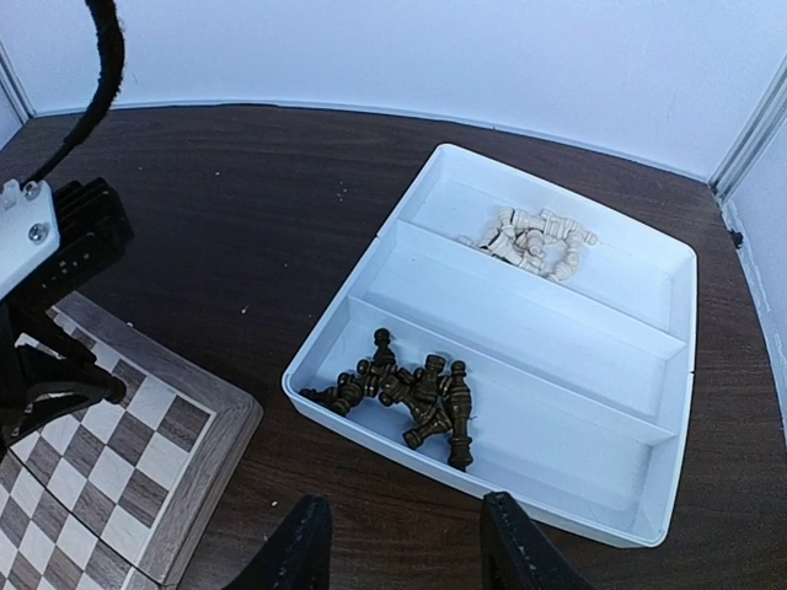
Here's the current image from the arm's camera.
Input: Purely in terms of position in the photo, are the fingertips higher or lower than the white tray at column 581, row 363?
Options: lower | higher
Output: lower
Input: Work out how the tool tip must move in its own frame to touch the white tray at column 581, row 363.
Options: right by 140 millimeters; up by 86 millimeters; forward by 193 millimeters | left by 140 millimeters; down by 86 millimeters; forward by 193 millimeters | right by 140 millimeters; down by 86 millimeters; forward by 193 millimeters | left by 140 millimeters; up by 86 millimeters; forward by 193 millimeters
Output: right by 140 millimeters; down by 86 millimeters; forward by 193 millimeters
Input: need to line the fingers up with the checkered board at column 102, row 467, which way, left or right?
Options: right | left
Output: left
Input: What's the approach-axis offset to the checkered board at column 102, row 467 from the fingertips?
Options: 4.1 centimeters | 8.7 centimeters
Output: 8.7 centimeters
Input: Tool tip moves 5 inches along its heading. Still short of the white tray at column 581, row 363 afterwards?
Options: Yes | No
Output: Yes
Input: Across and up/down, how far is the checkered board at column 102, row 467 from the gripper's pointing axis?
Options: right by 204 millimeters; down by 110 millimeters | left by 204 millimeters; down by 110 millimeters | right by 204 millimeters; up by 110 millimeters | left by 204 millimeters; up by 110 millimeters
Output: left by 204 millimeters; down by 110 millimeters
